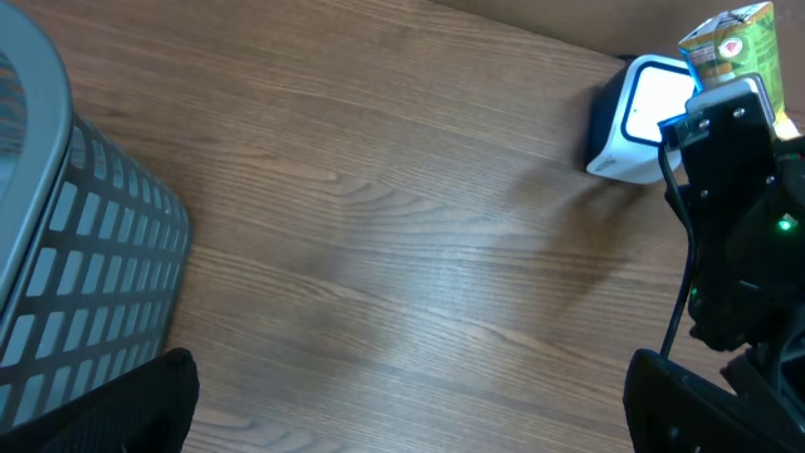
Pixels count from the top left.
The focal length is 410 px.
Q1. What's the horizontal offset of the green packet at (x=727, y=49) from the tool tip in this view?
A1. right 9.2 inches

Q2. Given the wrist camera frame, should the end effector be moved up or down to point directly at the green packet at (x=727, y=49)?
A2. up

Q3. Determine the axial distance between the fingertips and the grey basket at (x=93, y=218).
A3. 6.1 inches

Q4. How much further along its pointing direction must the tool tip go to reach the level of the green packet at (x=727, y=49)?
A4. 9.8 inches

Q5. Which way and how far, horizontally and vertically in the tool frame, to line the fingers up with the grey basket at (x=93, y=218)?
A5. left 7.5 inches and down 1.3 inches

